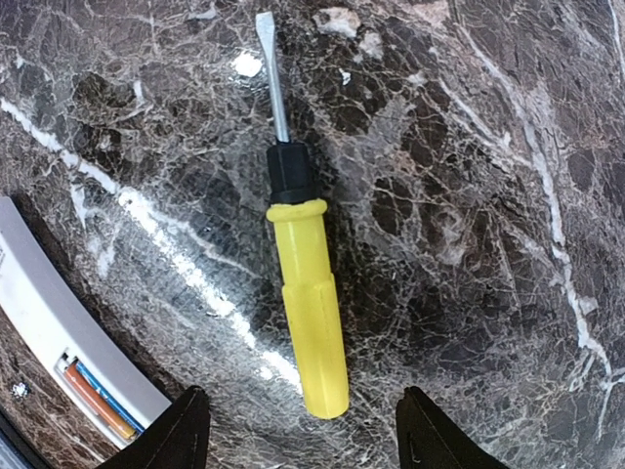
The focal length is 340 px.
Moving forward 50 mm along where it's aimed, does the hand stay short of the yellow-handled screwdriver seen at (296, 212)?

no

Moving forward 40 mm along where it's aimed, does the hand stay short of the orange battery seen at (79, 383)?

no

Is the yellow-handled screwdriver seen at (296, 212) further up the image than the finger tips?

Yes.

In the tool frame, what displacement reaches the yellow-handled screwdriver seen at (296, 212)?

The gripper should go 3 mm to the left, 51 mm up and 30 mm forward.

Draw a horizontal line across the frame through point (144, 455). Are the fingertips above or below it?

The fingertips appear above point (144, 455) in the frame.

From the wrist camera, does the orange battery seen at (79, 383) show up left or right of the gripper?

Left, no doubt.

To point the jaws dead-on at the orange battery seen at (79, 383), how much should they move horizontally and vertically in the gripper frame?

To center the orange battery seen at (79, 383) on the tool axis, the gripper moves 103 mm to the left and 25 mm down.

